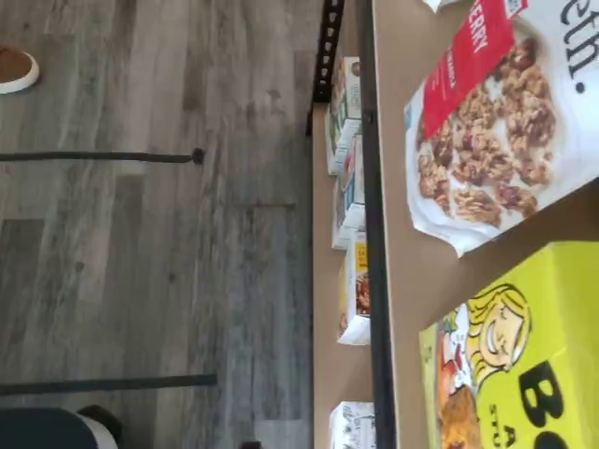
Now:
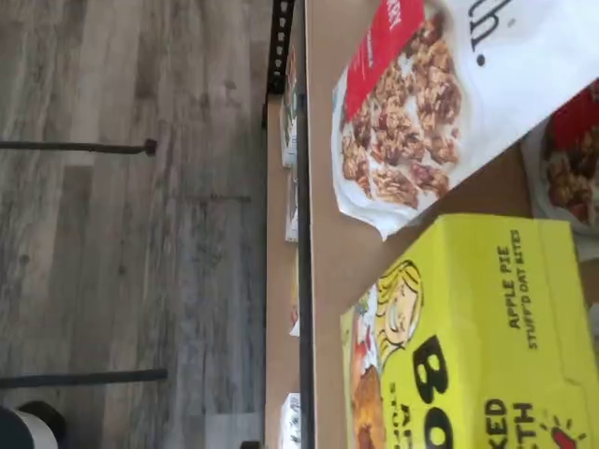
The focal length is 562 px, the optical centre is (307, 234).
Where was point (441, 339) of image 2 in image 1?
[554, 365]
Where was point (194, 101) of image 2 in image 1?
[240, 110]
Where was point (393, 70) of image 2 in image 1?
[480, 93]
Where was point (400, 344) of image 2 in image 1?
[501, 367]
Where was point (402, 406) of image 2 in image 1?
[506, 427]
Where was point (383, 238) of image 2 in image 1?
[458, 255]
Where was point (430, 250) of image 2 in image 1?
[537, 275]
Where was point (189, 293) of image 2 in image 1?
[237, 299]
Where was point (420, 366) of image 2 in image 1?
[529, 390]
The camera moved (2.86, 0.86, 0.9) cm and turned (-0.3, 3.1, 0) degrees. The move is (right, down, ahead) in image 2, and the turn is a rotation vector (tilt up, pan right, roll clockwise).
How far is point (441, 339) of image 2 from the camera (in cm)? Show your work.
In image 1: (554, 365)
Lens distortion: small
Corrected for the turn = (554, 365) rotated by (0.3, -3.1, 0) degrees = (518, 359)
Shift in x = 518 - 441 = 77 px
Pixels from centre = 518 - 307 = 211 px
Depth = (focal length · move right - pixels from centre · move ahead) / shift = (562 · 2.86 - 211 · 0.9) / 77 = (1607.32 - 189.9) / 77 = 1417.42 / 77 = 18.4 cm
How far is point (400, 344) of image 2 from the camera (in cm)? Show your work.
In image 1: (501, 367)
Lens distortion: small
Corrected for the turn = (501, 367) rotated by (0.3, -3.1, 0) degrees = (467, 362)
Shift in x = 467 - 400 = 67 px
Pixels from centre = 467 - 307 = 160 px
Depth = (focal length · move right - pixels from centre · move ahead) / shift = (562 · 2.86 - 160 · 0.9) / 67 = (1607.32 - 144) / 67 = 1463.32 / 67 = 21.8 cm
